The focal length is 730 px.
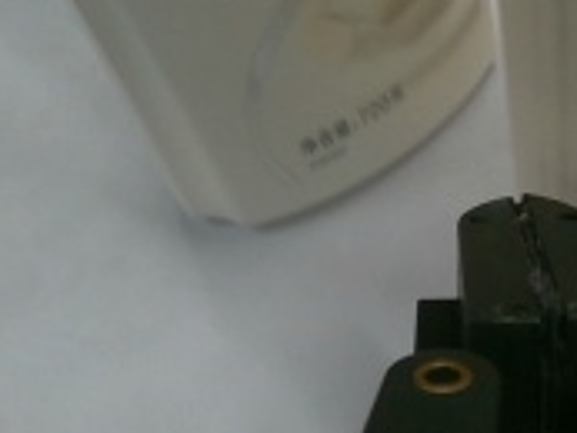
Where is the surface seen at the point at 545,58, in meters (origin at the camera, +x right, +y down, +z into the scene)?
(0.039, -0.025, 0.106)

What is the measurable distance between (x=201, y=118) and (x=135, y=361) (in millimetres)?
61

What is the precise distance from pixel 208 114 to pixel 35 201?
0.086 m

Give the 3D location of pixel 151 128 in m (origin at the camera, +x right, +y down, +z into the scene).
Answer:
(-0.029, -0.019, 0.170)

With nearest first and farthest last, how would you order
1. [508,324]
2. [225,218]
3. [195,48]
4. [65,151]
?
[508,324] < [195,48] < [225,218] < [65,151]

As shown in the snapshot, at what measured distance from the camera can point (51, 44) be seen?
27.3 centimetres

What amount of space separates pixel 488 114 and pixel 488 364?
0.135 metres

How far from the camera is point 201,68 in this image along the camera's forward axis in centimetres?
15.1

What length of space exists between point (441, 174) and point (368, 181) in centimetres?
2.0

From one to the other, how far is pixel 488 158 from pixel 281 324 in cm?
6.8

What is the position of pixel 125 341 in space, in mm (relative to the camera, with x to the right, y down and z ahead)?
(-38, 30, 187)

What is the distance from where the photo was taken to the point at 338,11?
15.2cm

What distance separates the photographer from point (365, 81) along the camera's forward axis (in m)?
0.167

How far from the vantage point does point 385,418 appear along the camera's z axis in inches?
2.57

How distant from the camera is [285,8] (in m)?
0.146

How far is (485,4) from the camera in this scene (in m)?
0.183

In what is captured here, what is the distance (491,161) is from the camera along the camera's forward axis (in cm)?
18.4

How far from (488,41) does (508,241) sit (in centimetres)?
11.8

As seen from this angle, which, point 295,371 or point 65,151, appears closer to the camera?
point 295,371

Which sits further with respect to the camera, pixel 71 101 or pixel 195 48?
pixel 71 101

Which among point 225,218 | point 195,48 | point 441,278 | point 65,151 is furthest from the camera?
point 65,151

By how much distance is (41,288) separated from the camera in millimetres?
206

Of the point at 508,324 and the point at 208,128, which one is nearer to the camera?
the point at 508,324
